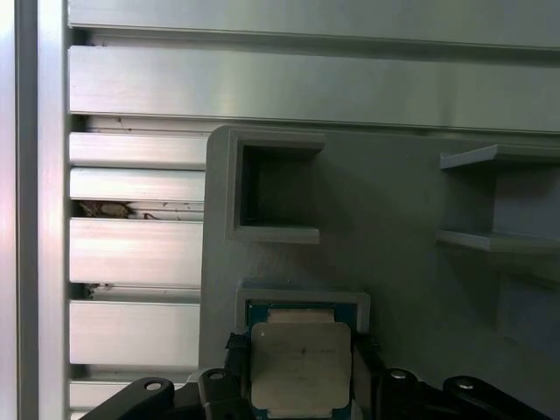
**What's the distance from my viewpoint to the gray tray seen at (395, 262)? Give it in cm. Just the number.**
16.0

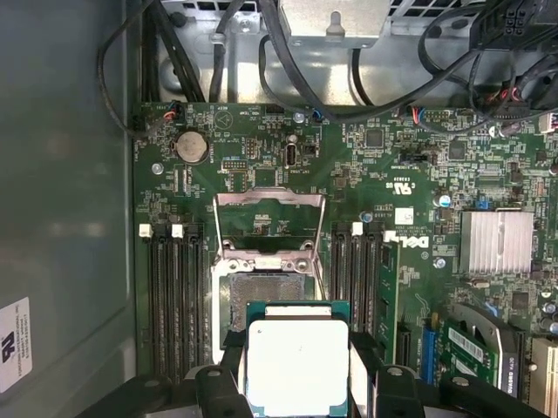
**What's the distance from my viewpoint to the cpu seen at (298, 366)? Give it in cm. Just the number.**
14.3

